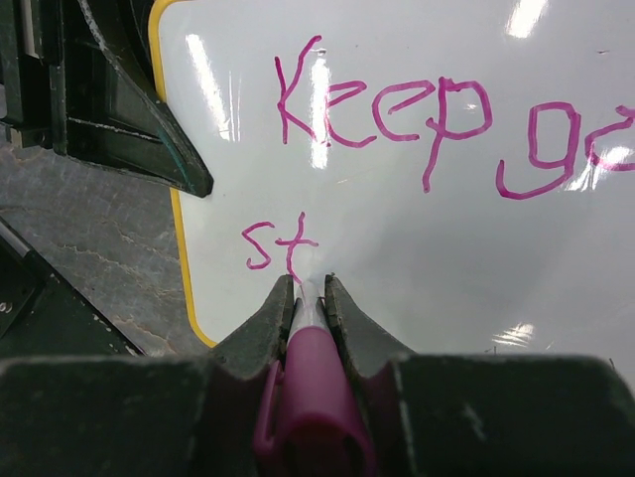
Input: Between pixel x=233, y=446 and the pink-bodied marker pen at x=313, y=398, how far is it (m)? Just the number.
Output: 0.021
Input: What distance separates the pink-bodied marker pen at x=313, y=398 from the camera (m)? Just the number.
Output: 0.067
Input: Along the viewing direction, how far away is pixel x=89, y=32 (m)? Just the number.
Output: 0.192
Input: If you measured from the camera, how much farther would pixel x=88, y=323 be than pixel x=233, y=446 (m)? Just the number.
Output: 0.286
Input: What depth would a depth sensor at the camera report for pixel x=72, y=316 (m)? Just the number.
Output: 0.342
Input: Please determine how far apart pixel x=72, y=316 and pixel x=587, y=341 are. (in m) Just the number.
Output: 0.378
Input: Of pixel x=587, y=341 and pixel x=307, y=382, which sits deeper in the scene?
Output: pixel x=587, y=341
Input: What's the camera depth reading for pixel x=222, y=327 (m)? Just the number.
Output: 0.256
